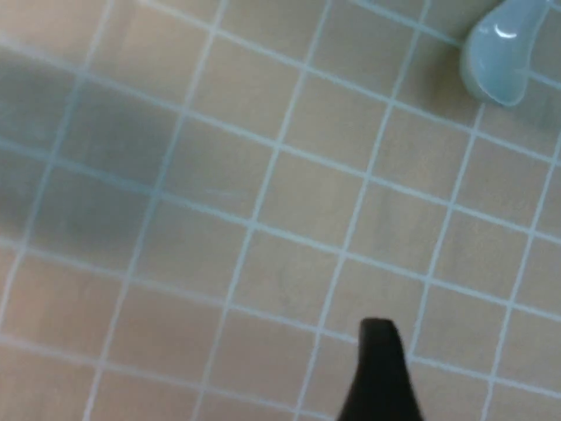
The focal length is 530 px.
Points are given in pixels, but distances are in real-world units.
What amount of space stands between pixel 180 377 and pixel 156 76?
14.5cm

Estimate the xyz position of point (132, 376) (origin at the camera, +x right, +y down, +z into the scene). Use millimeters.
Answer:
(-70, 79, 254)

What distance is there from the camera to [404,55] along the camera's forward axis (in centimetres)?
27.7

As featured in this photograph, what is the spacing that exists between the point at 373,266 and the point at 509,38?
0.138 metres

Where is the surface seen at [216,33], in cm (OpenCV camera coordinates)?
(-3.1, -8.7, 26.4)

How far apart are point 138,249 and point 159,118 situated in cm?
6.4

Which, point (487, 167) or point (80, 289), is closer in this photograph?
point (80, 289)

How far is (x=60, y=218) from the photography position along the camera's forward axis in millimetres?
251

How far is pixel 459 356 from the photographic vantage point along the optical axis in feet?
0.906

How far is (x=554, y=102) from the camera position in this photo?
11.34 inches

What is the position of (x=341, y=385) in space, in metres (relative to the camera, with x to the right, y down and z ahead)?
(0.031, 0.089, 0.267)

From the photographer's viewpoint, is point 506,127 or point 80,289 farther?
point 506,127

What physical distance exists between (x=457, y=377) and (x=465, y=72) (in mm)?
158

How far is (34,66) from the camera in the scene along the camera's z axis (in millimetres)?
252

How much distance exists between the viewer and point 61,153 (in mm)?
252

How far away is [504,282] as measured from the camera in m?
0.281

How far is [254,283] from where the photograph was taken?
262 mm

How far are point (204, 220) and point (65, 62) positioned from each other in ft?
0.317

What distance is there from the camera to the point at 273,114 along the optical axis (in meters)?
0.267

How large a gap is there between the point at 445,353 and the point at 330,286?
7.2 centimetres

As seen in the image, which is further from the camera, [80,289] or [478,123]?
[478,123]
